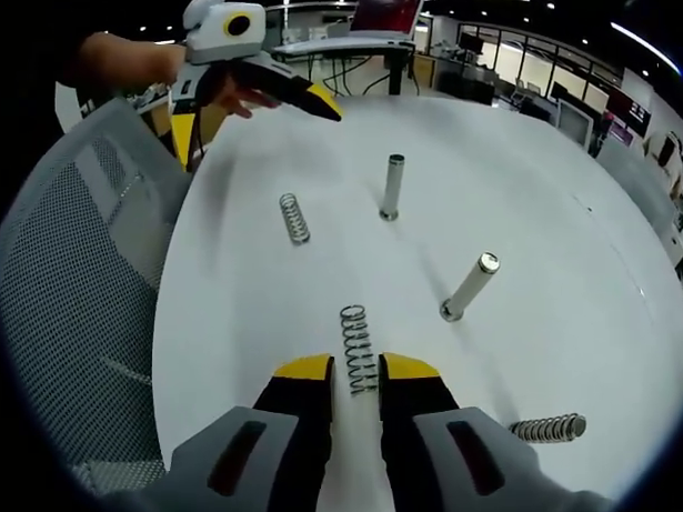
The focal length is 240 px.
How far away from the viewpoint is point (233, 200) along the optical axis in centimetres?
22.2

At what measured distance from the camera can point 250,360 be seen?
12.6 centimetres

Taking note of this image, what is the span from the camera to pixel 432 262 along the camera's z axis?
169 mm

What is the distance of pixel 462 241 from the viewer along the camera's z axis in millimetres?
181

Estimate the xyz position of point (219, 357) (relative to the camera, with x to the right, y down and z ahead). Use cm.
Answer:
(-7.8, 6.4, 12.6)

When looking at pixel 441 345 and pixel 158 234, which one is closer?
pixel 441 345

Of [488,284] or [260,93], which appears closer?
[488,284]

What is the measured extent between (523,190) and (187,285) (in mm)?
388

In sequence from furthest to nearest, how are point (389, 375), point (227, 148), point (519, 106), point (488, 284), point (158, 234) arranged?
1. point (519, 106)
2. point (227, 148)
3. point (158, 234)
4. point (488, 284)
5. point (389, 375)

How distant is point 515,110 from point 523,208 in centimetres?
515.2

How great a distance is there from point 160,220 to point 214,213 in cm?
7.0

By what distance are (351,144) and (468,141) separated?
0.659ft

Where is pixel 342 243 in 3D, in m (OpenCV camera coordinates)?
(0.001, -0.009, 0.182)

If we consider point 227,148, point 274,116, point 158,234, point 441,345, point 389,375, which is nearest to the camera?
point 389,375

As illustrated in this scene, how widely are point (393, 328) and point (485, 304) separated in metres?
0.072

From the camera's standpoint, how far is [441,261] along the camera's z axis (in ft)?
0.554

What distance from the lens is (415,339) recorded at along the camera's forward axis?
0.133 metres

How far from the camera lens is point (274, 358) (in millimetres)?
128

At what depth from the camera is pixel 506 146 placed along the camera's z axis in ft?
1.073

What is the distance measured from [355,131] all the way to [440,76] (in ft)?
15.842

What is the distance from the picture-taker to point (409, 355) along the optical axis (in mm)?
127

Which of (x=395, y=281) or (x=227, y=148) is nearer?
(x=395, y=281)

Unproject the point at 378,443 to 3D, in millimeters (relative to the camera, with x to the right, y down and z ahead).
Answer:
(19, 100, 95)
